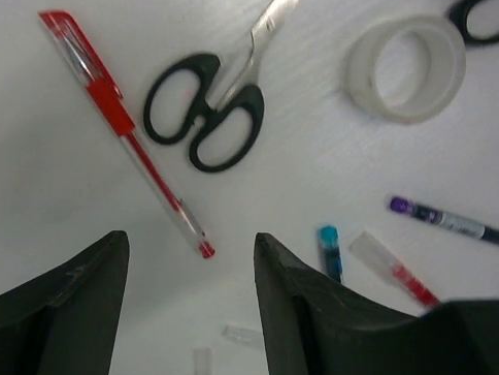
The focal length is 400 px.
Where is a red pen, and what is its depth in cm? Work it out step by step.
Location: (74, 47)
Endpoints: (50, 10), (212, 254)
Size in the image = sqrt((212 - 50)^2 + (254 - 10)^2) = 293 px
Actual size ≈ 14.8 cm
Depth = focal length * actual size / size in the image = 400 * 14.8 / 293 = 20.2 cm
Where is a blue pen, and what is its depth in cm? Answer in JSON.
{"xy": [329, 238], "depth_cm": 23.2}
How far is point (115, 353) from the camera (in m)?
0.256
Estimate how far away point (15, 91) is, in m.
0.194
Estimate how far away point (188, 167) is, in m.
0.214
